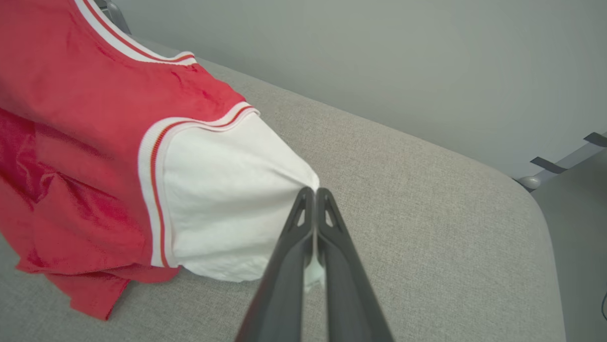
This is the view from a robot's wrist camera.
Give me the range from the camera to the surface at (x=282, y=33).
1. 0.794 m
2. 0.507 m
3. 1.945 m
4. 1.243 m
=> 2
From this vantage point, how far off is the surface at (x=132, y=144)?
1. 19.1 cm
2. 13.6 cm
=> 2
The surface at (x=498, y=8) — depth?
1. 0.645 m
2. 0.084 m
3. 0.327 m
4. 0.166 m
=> 3
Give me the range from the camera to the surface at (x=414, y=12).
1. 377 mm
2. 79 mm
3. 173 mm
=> 1
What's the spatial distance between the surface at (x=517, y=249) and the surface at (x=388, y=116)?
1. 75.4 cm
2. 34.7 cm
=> 2
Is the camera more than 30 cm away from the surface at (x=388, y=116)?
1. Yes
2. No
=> 1
